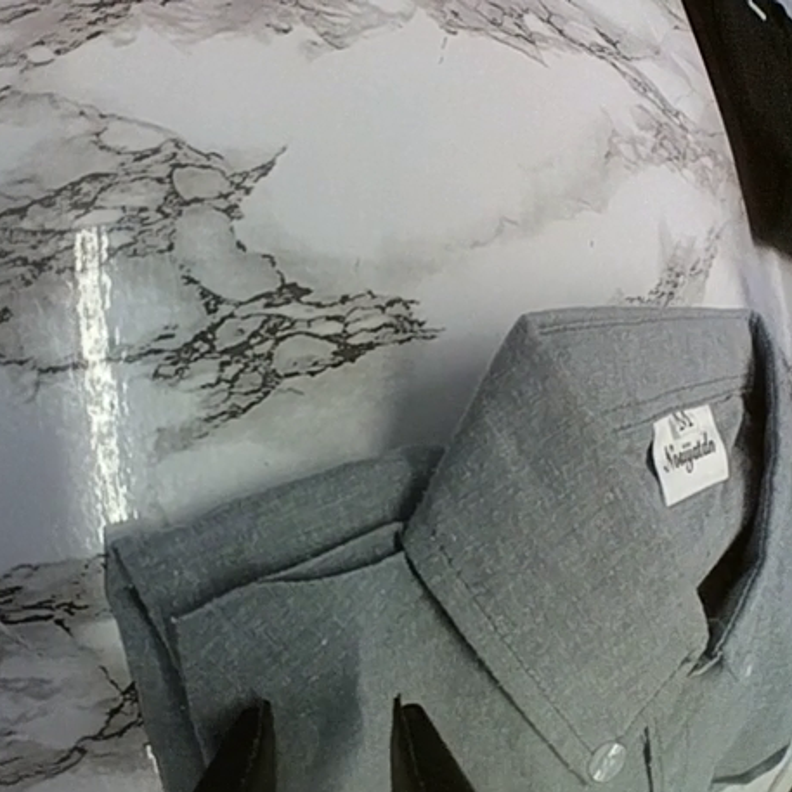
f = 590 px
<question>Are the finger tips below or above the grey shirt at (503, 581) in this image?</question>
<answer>below</answer>
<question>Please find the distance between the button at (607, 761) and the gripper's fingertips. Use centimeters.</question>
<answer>9.1 cm</answer>
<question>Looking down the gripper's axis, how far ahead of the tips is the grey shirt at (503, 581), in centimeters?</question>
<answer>2.7 cm</answer>
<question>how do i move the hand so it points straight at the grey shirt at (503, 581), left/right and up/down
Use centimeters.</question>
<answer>right 3.5 cm, up 1.2 cm</answer>
